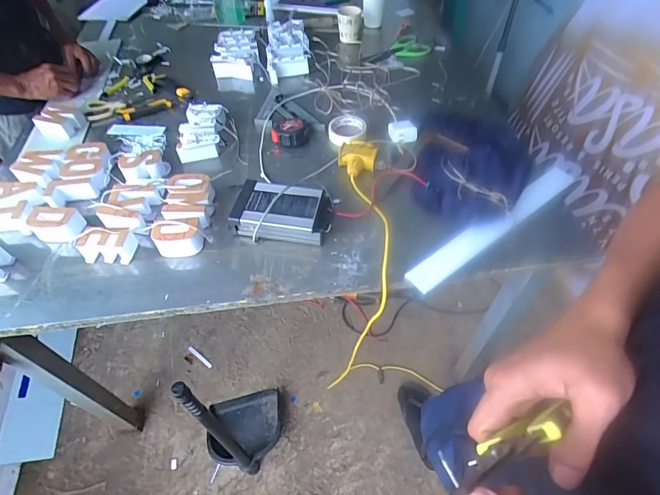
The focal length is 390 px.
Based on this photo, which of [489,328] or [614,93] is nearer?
[489,328]

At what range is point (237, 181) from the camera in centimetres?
89.5

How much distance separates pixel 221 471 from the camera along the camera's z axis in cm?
119.8

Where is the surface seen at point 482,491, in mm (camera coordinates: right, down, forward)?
(75, 120, 192)

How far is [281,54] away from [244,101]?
0.189 m

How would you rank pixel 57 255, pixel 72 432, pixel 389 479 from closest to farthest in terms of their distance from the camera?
pixel 57 255
pixel 389 479
pixel 72 432

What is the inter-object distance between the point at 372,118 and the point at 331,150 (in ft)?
0.606

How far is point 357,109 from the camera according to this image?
1056 mm

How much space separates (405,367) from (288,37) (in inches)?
46.47

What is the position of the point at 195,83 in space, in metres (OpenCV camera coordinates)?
(-0.399, -0.484, 1.158)

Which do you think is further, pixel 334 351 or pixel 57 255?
pixel 334 351

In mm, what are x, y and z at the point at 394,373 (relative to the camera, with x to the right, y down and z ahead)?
(222, 434, 1355)

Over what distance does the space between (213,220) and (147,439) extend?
88.3 cm

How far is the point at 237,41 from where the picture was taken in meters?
1.292

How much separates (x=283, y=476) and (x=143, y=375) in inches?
25.74

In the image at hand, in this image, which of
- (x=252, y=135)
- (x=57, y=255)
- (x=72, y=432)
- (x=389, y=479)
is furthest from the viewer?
(x=72, y=432)

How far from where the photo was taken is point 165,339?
1465mm

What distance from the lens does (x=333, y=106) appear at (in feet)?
3.460

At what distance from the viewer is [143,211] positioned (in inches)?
31.36

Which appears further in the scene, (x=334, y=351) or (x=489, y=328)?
(x=334, y=351)

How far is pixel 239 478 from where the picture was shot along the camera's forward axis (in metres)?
1.172

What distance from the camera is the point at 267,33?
1.397 m

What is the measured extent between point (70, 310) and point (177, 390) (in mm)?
240
